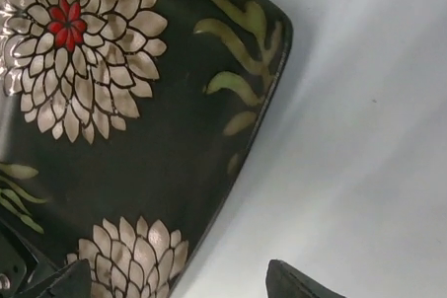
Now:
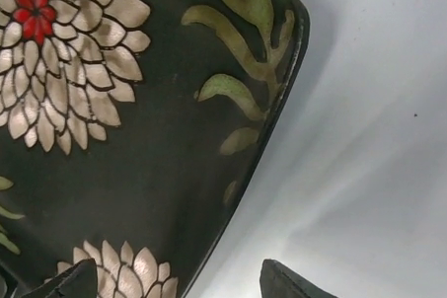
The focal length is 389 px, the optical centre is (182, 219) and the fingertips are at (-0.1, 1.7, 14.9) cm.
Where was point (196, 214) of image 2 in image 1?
[203, 186]
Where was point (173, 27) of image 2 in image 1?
[186, 35]
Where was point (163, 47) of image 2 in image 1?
[177, 52]
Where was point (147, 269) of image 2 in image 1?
[160, 238]
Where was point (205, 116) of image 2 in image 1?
[212, 106]
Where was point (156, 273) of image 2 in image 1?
[168, 241]
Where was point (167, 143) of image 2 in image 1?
[179, 129]
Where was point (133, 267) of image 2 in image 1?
[148, 238]
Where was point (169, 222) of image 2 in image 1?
[179, 196]
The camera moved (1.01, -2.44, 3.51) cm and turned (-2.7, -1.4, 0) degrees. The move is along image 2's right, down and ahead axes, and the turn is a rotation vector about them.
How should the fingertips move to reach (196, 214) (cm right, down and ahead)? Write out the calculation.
Match in image 1: (203, 186)
Lens distortion: small
Corrected for the turn = (203, 186) rotated by (2.7, 1.4, 0) degrees = (213, 167)
Disparity in y = 167 - 214 = -47 px
Pixels from centre = 167 - 219 = -52 px
Depth = (focal length * move down - pixels from centre * move ahead) / disparity = (389 * (-2.44) - (-52) * 3.51) / (-47) = (-949.16 - (-182.52)) / (-47) = -766.64 / (-47) = 16.3 cm
Right of the camera = (x - centre x) * depth / focal length = (196 - 182) * 16.3 / 389 = 0.6 cm
Down from the camera = (y - centre y) * depth / focal length = (214 - 219) * 16.3 / 389 = -0.2 cm
Offset = (right, down, depth) - fingertips = (0.6, -0.2, 16.3) - (-0.1, 1.7, 14.9) = (0.7, -1.9, 1.4) cm
Between the fingers? no
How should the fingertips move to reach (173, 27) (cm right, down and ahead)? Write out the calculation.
Match in image 1: (186, 35)
Lens distortion: small
Corrected for the turn = (186, 35) rotated by (2.7, 1.4, 0) degrees = (196, 12)
Disparity in x = 196 - 173 = 23 px
Pixels from centre = 196 - 182 = 14 px
Depth = (focal length * move right - pixels from centre * move ahead) / disparity = (389 * 1.01 - 14 * 3.51) / 23 = (392.89 - 49.14) / 23 = 343.75 / 23 = 14.9 cm
Right of the camera = (x - centre x) * depth / focal length = (173 - 182) * 14.9 / 389 = -0.3 cm
Down from the camera = (y - centre y) * depth / focal length = (27 - 219) * 14.9 / 389 = -7.4 cm
Offset = (right, down, depth) - fingertips = (-0.3, -7.4, 14.9) - (-0.1, 1.7, 14.9) = (-0.2, -9.1, 0.0) cm
Between the fingers? no
